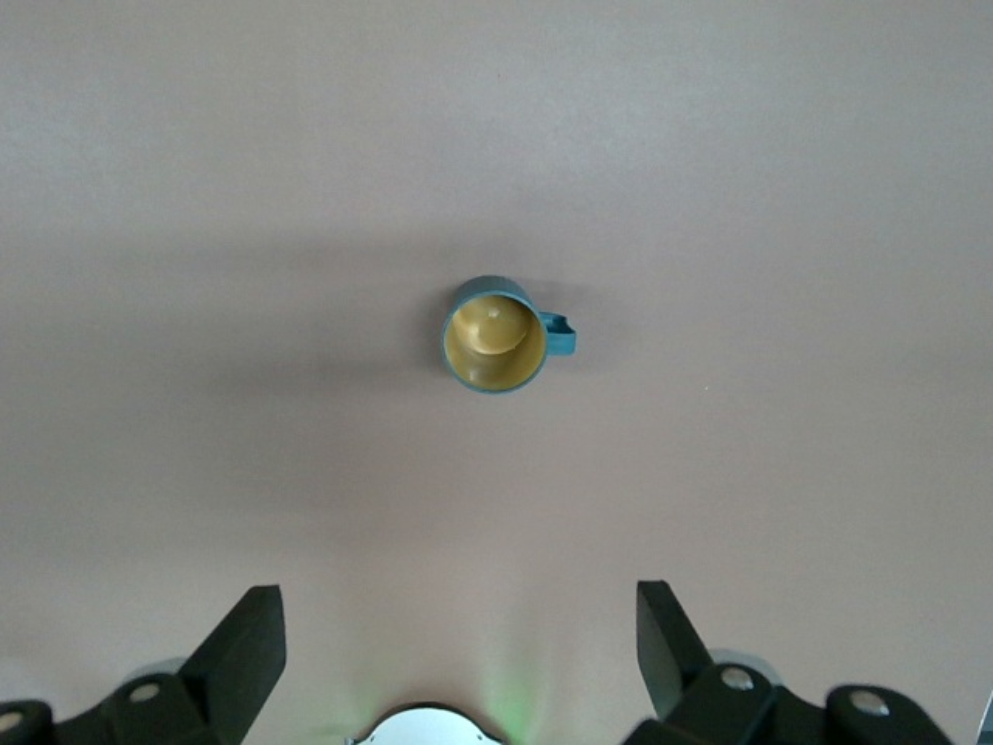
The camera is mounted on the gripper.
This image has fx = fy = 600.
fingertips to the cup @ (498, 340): 0.39 metres
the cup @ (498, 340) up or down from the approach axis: up
